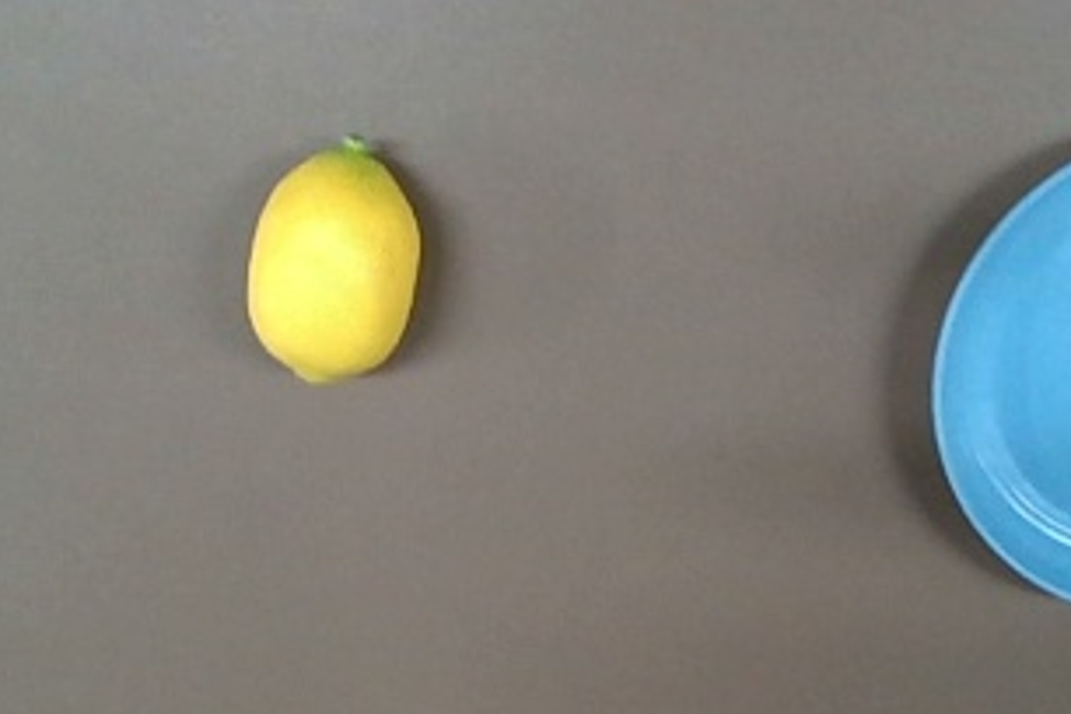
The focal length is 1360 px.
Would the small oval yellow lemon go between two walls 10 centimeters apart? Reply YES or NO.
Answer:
YES
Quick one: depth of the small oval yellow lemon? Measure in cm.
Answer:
48.7 centimeters
